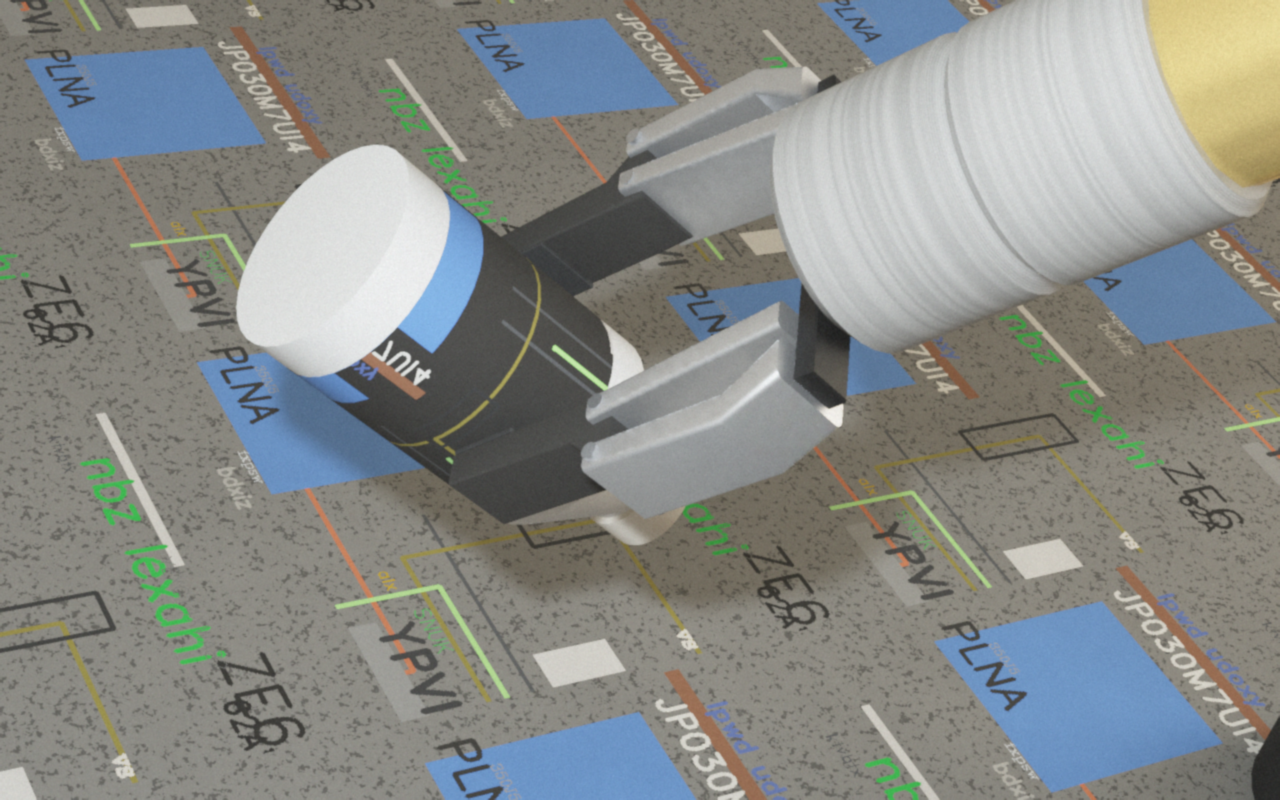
<question>Looking at this photo, what's the depth of the bottle at (427, 321) in inches? No need to be exact. Tell me briefly.</question>
<answer>Close to 24 inches.</answer>
<question>Give me the direct distance from the bottle at (427, 321) to point (503, 371). (Unit: inches) No need to be exact. Tell me briefly.</question>
<answer>The distance is about 1 inch.</answer>
<question>Tell me the distance between point (468, 201) and point (738, 9). (Unit: inches) No need to be exact. Tell me briefly.</question>
<answer>Approximately 10 inches.</answer>
<question>Is point (1277, 721) in excess of 60 inches from the lens?</question>
<answer>No</answer>
<question>What distance is there between point (3, 93) and point (1277, 721) in inches? No need to be exact. Tell me briefly.</question>
<answer>Roughly 24 inches.</answer>
<question>If you measured from the camera, how much farther would point (738, 9) be than point (1278, 762) in inches? No need to be exact. Tell me briefly.</question>
<answer>I'd say 16 inches.</answer>
<question>Checking: how far is point (468, 201) from my camera right now in inches? No need to be exact. Tell me briefly.</question>
<answer>Roughly 43 inches from the viewpoint.</answer>
<question>point (3, 93) or point (1256, 763) nearer to camera
Tell me briefly.</question>
<answer>Point (1256, 763).</answer>
